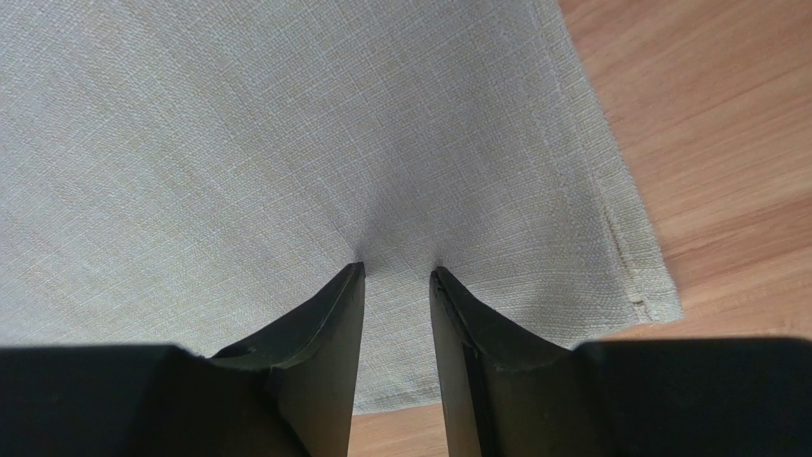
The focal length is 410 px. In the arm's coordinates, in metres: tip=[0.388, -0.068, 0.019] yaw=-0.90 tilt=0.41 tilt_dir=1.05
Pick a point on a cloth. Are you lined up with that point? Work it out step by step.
Cloth: at (255, 143)
Going straight down, the gripper lands at: (401, 266)
Error right in the picture ≈ -0.049 m
Error up in the picture ≈ 0.046 m
Picture right, in the arm's axes = (cos(yaw), sin(yaw)) = (cos(-0.90), sin(-0.90)) = (0.622, -0.783)
Picture up, in the arm's axes = (-sin(yaw), cos(yaw)) = (0.783, 0.622)
Move = error right · picture right + error up · picture up = -0.049 · (0.622, -0.783) + 0.046 · (0.783, 0.622) = (0.006, 0.067) m
Target = tip + move = (0.388, -0.068) + (0.006, 0.067) = (0.394, -0.001) m
Distance to move = √(0.006² + 0.067²) = 0.067 m
Lined up (within 0.02 m)? 0.067 ≥ 0.02, so no
